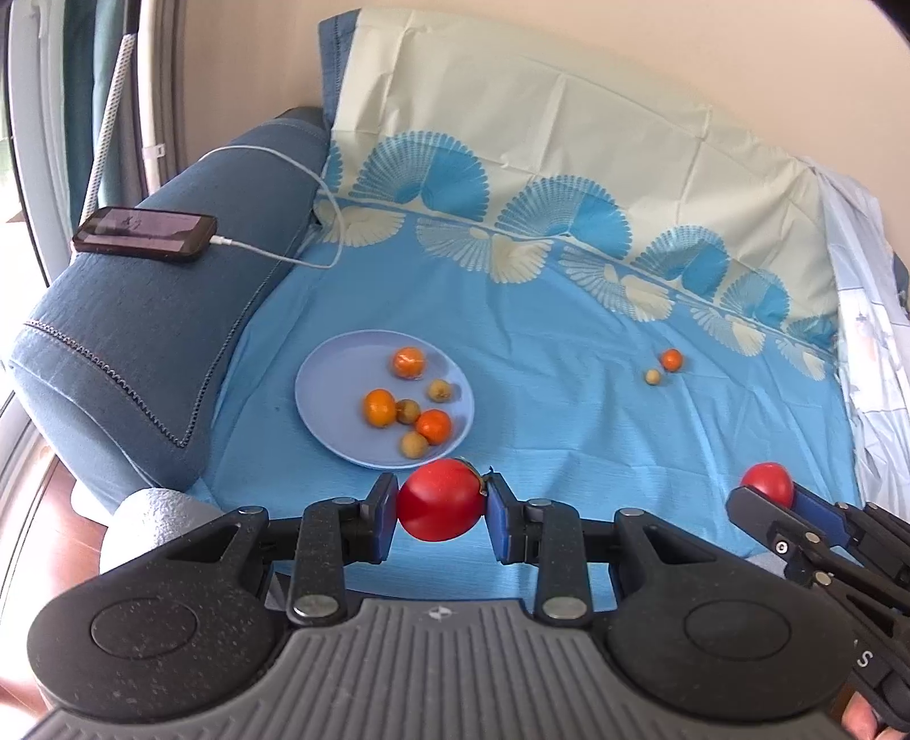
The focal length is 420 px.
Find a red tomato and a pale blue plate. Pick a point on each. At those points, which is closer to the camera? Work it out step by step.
Red tomato: pixel (439, 500), depth ≈ 13.0 cm
Pale blue plate: pixel (325, 393), depth ≈ 45.6 cm
Depths: 13.0 < 45.6
Closer to the camera: red tomato
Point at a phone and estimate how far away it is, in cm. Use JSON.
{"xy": [145, 233], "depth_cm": 33.0}
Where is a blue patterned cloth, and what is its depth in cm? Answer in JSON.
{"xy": [569, 353], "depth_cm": 61.4}
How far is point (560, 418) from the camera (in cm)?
51.8
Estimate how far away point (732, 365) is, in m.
0.700
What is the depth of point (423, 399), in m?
0.487
